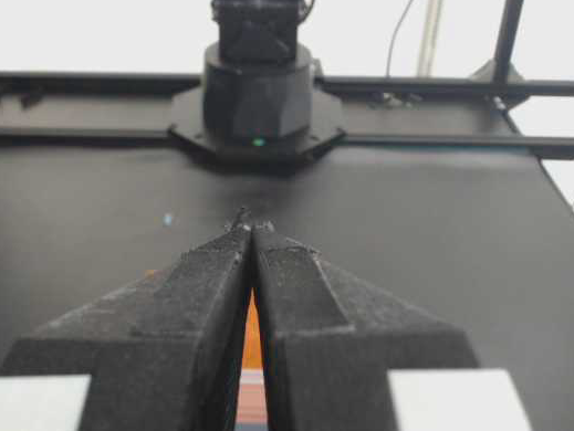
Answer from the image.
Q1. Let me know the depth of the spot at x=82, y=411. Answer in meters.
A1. 0.090 m.

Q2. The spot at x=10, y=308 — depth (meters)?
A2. 0.103 m.

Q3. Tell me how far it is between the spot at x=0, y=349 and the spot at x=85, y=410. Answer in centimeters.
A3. 1.3 cm.

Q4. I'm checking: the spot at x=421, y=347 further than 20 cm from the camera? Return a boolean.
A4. False

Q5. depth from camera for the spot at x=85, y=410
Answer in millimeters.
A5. 90 mm.

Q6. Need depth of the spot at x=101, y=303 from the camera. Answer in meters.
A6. 0.108 m.

